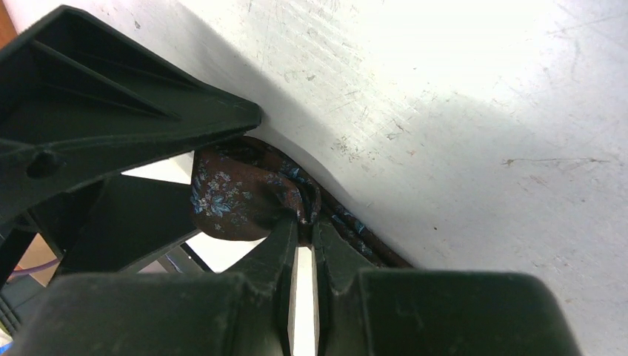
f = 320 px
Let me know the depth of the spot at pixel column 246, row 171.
128 millimetres
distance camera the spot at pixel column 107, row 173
107 millimetres
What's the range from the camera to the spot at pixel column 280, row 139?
150 millimetres
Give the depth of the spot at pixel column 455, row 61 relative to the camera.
86 millimetres
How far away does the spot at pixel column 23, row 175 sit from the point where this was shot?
86 millimetres
